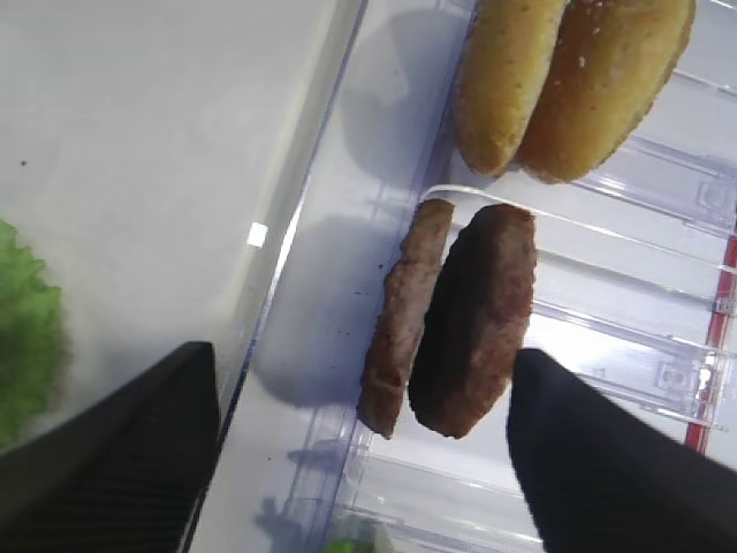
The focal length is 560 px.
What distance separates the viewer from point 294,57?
27.9 cm

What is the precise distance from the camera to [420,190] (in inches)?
11.05

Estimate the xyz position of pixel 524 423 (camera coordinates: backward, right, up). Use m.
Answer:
(-0.112, 0.030, -0.033)

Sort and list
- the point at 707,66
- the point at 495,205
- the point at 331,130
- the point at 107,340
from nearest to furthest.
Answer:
the point at 495,205
the point at 107,340
the point at 331,130
the point at 707,66

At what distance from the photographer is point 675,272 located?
0.958ft

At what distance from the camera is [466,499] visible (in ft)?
0.88

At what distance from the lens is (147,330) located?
0.838 feet

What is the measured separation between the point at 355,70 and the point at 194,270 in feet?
0.41

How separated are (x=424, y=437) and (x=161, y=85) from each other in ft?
0.69

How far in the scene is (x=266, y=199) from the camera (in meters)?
0.27

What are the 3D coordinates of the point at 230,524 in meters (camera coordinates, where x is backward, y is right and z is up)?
(-0.253, -0.063, -0.119)

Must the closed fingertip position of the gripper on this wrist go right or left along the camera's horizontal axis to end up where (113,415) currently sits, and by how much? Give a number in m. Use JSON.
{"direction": "left", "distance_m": 0.039}

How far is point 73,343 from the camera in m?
0.25

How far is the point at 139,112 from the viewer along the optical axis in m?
0.27

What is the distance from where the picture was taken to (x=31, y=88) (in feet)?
0.86

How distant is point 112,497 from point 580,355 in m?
0.25

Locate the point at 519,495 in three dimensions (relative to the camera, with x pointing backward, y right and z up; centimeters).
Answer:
(-27.0, 7.1, -11.3)

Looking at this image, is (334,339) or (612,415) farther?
(334,339)

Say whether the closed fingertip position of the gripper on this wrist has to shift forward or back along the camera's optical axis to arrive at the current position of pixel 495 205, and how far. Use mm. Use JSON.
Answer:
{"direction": "forward", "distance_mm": 91}

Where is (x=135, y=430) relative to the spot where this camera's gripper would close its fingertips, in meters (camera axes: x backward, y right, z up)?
(0.040, -0.034, 0.000)

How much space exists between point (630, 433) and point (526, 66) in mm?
142

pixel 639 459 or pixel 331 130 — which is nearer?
pixel 639 459

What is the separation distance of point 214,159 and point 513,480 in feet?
0.69

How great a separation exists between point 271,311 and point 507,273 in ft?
0.41

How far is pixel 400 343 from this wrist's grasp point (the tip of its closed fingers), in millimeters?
52

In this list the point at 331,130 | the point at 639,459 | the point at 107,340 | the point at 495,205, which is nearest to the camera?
the point at 639,459

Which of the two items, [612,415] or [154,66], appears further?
[154,66]
